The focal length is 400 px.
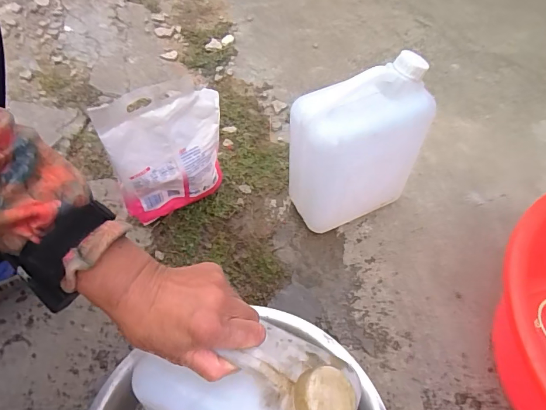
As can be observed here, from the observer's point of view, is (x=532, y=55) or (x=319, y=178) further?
(x=532, y=55)

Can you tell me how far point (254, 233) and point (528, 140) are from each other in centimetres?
60.8

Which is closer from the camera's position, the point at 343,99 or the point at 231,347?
the point at 231,347

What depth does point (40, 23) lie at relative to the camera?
978mm

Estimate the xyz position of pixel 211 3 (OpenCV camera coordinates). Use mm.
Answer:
(-165, -538, 1076)

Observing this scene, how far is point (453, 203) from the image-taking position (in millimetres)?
747

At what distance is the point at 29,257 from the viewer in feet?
0.976

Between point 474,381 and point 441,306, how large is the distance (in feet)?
0.369

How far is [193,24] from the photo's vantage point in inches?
40.09

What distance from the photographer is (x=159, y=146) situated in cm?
57.4

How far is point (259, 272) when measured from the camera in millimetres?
674

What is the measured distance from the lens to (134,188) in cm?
58.7

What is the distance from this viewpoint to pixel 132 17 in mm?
1017

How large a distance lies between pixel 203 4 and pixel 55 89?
0.449m

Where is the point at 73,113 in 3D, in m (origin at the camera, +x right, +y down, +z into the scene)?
(-0.410, -0.188, 0.825)

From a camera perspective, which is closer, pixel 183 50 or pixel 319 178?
pixel 319 178

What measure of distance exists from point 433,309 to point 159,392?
452 millimetres

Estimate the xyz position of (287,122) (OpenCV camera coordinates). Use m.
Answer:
(0.030, -0.176, 0.855)

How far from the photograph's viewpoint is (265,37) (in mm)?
1005

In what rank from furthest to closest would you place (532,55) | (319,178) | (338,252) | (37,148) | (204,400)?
1. (532,55)
2. (338,252)
3. (319,178)
4. (204,400)
5. (37,148)

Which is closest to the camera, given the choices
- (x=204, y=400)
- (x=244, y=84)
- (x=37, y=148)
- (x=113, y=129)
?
(x=37, y=148)

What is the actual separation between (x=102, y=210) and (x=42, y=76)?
28.30 inches

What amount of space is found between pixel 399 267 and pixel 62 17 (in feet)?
3.205
